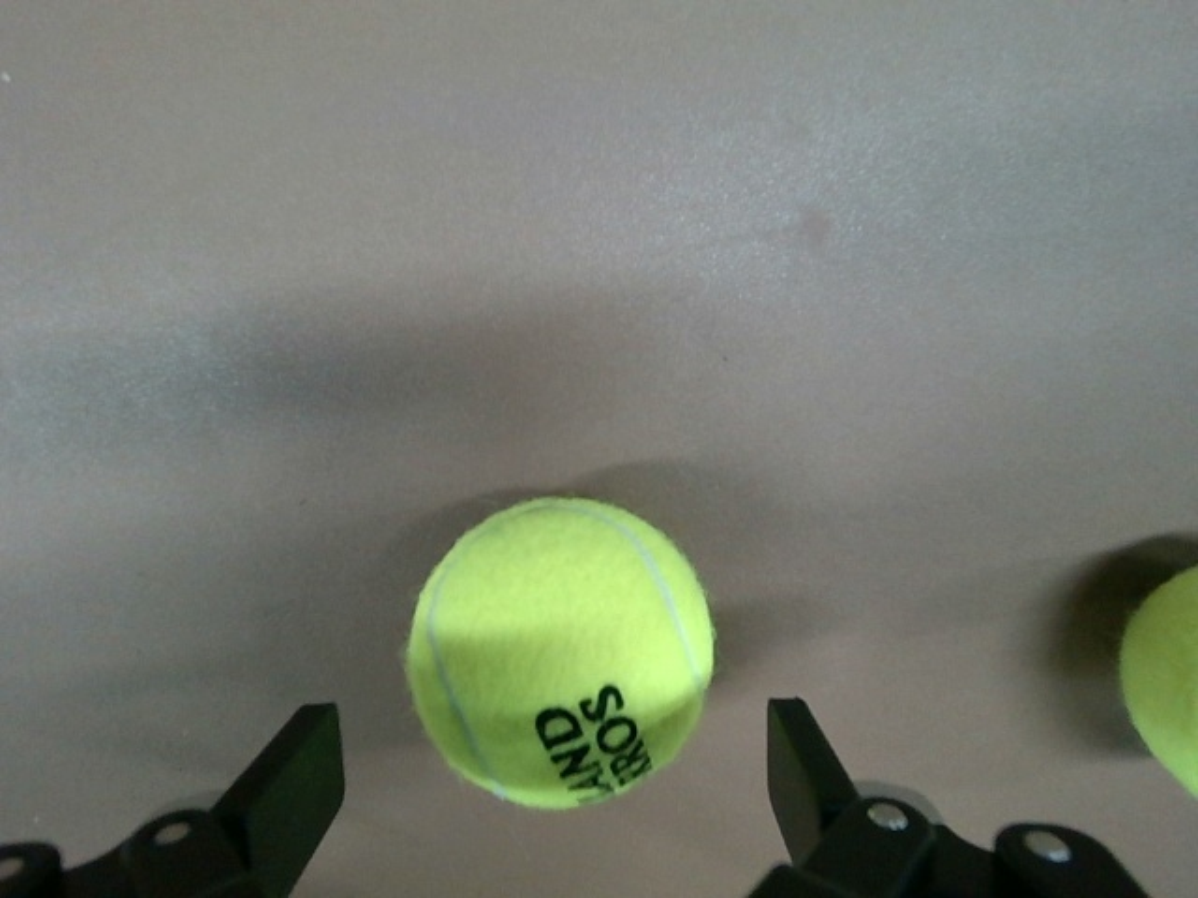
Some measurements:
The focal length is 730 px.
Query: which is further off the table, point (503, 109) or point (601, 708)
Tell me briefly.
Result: The one that's higher is point (601, 708).
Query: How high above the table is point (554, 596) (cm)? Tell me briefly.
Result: Relative to the table, the height of point (554, 596) is 5.5 centimetres.
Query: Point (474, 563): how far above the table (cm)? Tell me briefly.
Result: Measured up from the table, point (474, 563) is at 4.5 centimetres.
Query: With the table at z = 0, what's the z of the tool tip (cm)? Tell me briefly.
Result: To bring its tips level with the table, the hand must descend 3.4 centimetres.
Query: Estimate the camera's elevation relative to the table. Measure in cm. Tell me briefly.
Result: The camera is 18.2 centimetres above the table.
